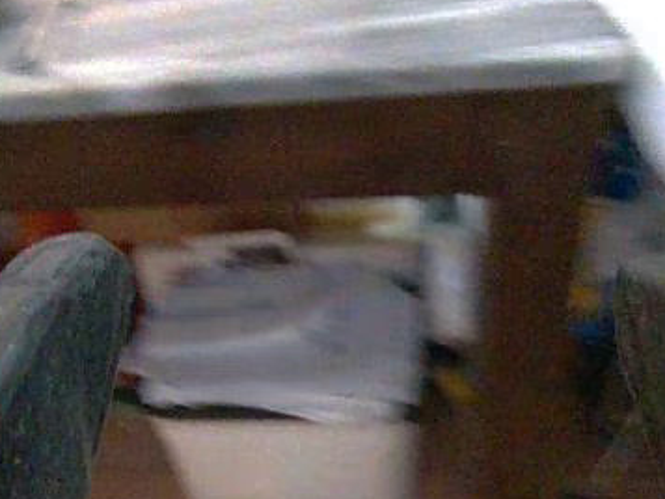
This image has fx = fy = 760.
**How far is it from point [81, 313] over to point [241, 298] (centimeters)? Leave out the unit.**
86.1

**I want the one farther from the camera, point [535, 51] or point [53, 427].**
point [535, 51]

**Give the depth of point [310, 397] relative to the camera. Answer in centimeters. Leave out the unit.**
83.4

